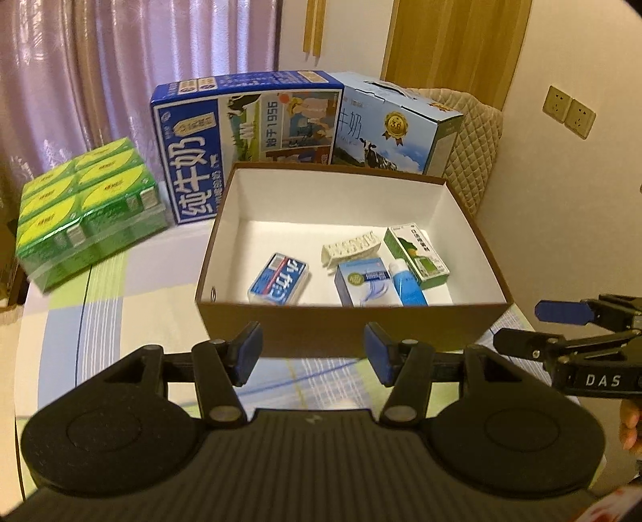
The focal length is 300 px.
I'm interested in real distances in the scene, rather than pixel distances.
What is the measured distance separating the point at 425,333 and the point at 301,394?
15.6cm

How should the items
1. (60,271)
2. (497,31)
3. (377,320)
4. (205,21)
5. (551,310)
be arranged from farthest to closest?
(205,21), (497,31), (60,271), (377,320), (551,310)

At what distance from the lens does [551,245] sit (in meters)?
0.72

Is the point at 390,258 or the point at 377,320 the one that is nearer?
the point at 377,320

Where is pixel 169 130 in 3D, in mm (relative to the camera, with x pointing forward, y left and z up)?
(352, 198, 173)

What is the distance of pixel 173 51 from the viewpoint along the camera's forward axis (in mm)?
919

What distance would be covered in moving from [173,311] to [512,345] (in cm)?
38.3

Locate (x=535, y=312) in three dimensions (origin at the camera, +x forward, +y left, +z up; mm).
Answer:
(207, -194, -49)

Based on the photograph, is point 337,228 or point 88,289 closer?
point 88,289

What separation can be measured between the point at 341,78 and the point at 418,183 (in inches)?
10.48

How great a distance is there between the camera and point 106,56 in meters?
0.79

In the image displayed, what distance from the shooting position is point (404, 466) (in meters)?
0.04

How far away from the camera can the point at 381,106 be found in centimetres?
45.6

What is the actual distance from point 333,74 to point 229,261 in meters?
0.42

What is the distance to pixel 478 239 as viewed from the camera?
364 millimetres

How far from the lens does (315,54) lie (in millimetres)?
788

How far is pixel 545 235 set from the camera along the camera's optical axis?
739mm

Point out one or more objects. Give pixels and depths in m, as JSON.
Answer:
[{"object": "pale checked cloth", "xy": [120, 304], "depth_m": 0.361}]
